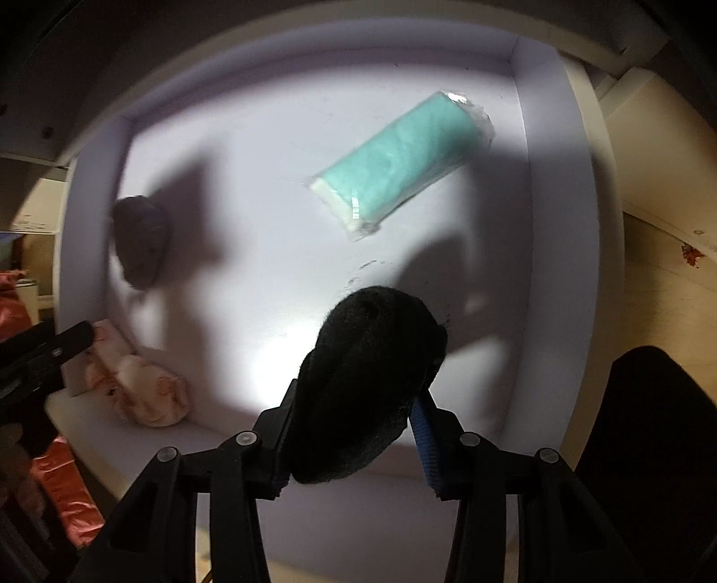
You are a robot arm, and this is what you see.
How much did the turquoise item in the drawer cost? I can't tell its price from what I see.
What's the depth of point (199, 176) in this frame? 23.0 cm
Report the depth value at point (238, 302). 23.4 cm
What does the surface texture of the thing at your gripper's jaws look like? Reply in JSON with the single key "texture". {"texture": "fuzzy"}
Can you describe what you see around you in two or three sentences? I'm looking down into a white, open drawer with a dark, fuzzy bundle of fabric at my gripper's jaws. Inside the drawer there is also a turquoise item in clear wrapping, a greyish bundle by the left side and a pale pink bundle in the near left corner. Wooden flooring shows outside the drawer on the right, and some shiny red-orange material is on the left.
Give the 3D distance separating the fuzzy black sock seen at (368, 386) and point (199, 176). 27.7 cm
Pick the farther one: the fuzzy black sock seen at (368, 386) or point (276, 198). point (276, 198)
